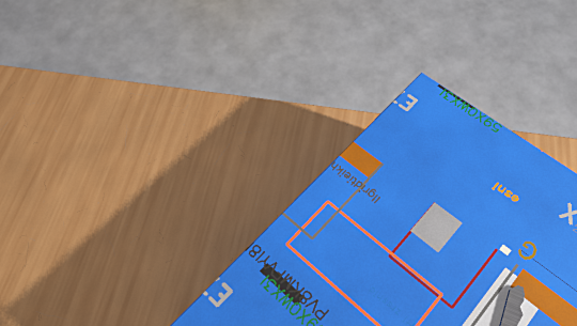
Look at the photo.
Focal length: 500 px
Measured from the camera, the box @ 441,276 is 22.2cm away.
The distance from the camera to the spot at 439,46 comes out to 131.8cm.
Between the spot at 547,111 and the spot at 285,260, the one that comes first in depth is the spot at 285,260.
